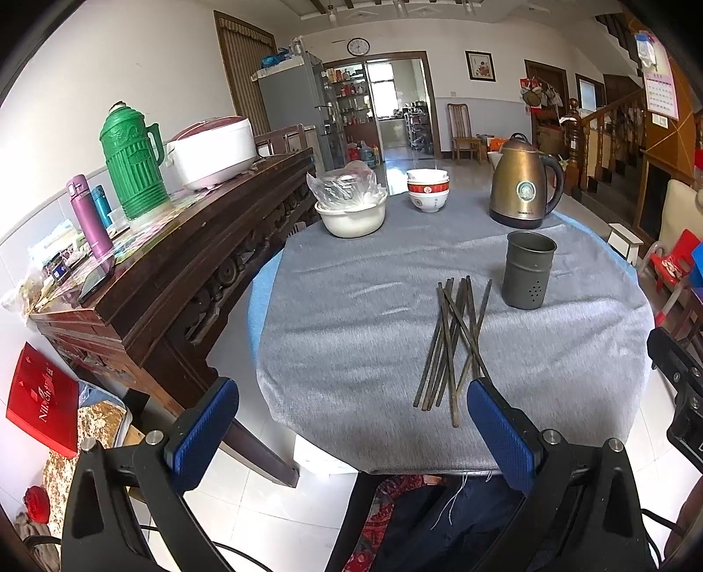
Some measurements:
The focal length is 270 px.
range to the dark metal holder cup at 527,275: 12.9 inches.
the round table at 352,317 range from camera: 16.8 inches.
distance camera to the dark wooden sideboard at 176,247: 14.3 inches.
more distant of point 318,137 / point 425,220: Point 318,137.
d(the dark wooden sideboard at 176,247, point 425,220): 22.8 inches.
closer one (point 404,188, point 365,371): Point 365,371.
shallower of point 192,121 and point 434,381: Point 434,381.
